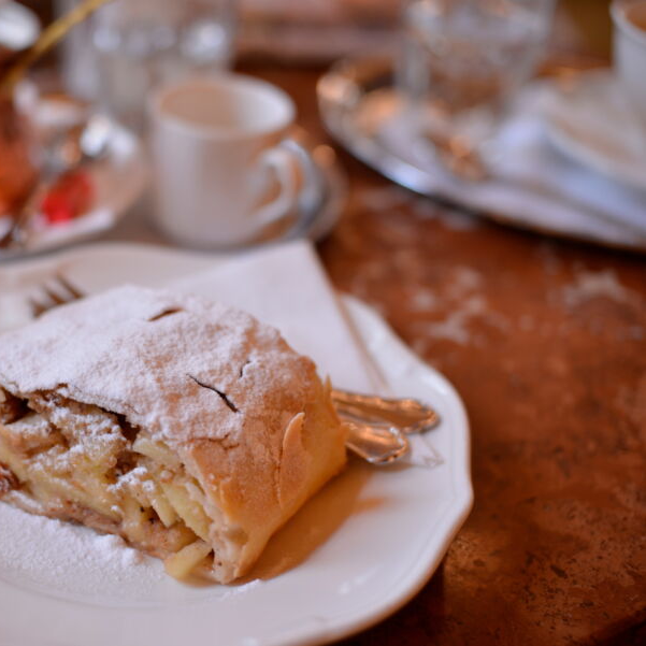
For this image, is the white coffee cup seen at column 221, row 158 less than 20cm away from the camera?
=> No
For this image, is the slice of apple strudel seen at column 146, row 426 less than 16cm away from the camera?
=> No
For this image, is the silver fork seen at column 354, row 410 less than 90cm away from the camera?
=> Yes
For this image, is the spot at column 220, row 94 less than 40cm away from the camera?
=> No
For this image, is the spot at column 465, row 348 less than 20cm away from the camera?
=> No
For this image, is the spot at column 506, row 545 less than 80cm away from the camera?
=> Yes
